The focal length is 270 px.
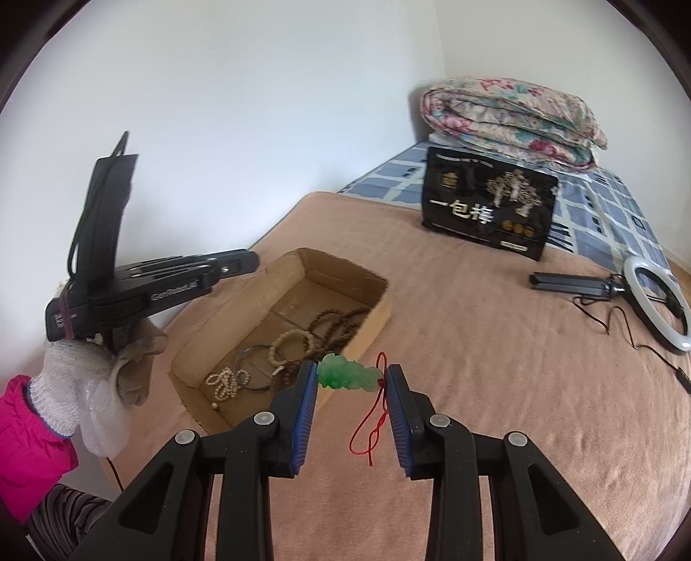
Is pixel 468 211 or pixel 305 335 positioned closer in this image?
pixel 305 335

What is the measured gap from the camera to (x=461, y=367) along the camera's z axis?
0.284 meters

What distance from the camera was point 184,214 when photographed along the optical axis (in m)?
0.395

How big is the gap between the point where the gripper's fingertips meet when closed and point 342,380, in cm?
0.5

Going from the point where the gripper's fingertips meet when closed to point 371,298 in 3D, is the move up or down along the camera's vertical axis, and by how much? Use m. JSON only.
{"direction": "up", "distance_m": 0.038}

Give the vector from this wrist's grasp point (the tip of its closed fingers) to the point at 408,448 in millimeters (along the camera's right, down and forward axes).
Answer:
(18, 9, -58)

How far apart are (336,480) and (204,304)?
1.189 ft

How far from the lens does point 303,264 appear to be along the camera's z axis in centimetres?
40.7

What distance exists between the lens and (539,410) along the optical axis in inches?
8.77

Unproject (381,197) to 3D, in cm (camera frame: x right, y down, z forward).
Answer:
(8.4, -25.2, 61.7)

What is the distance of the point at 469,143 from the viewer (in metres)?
0.814

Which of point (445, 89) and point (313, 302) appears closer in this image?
point (313, 302)

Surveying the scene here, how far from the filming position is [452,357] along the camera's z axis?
0.295m

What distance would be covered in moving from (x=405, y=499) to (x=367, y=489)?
39 millimetres

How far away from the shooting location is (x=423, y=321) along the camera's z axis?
33.9cm

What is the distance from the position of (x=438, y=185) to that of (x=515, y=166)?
141 mm

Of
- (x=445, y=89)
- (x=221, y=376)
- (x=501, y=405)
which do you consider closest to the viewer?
(x=501, y=405)

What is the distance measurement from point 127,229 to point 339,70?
0.634 metres

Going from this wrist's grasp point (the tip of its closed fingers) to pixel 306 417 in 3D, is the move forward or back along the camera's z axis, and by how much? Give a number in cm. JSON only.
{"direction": "back", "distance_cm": 4.2}

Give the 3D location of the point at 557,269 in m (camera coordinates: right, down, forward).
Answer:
(0.360, -0.051, 0.348)

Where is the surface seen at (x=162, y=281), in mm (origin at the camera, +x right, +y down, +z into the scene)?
(-105, -11, 124)

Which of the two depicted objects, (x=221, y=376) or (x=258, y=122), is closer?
(x=221, y=376)

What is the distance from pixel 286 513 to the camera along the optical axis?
0.201 m

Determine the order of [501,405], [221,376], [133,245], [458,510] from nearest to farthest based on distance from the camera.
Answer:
[458,510], [501,405], [221,376], [133,245]

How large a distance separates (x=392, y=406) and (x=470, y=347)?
0.792 feet

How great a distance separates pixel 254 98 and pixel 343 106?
0.291m

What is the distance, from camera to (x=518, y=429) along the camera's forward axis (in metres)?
0.217
